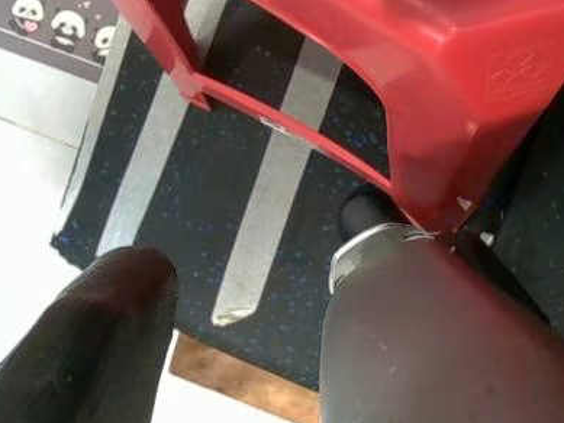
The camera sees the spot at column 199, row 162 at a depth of 25.1 inches.
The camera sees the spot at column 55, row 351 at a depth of 2.6 inches.
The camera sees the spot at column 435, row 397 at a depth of 4.6 inches.
